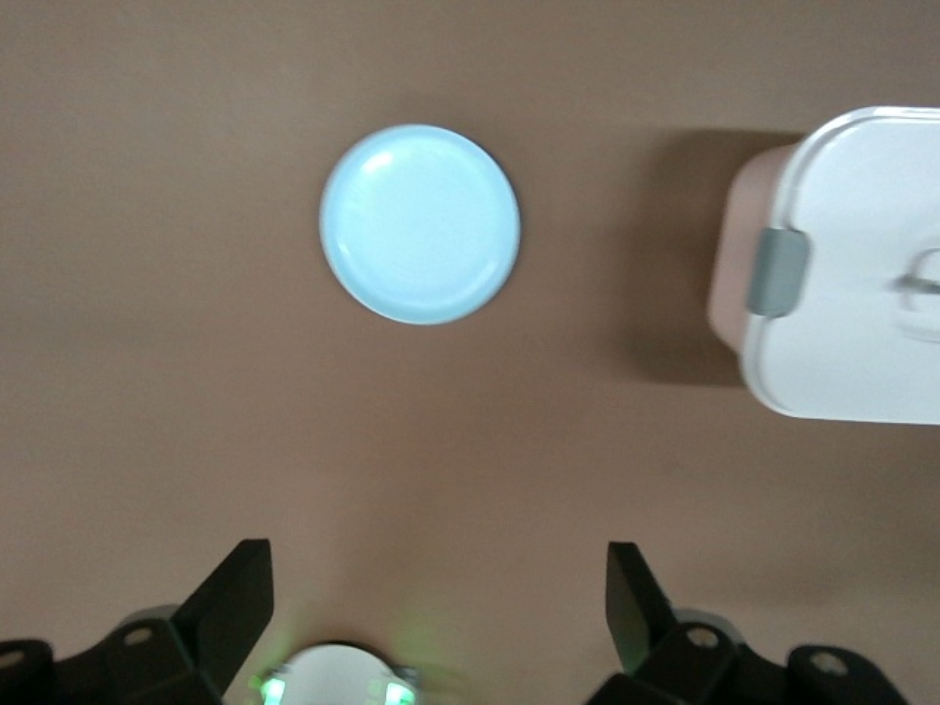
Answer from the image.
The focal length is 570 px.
distance from camera to the light blue plate at (419, 212)?
[A] 1082 millimetres
[B] 550 millimetres
B
Determine whether the light blue plate at (419, 212) is narrower than 80 millimetres.
[A] No
[B] Yes
A
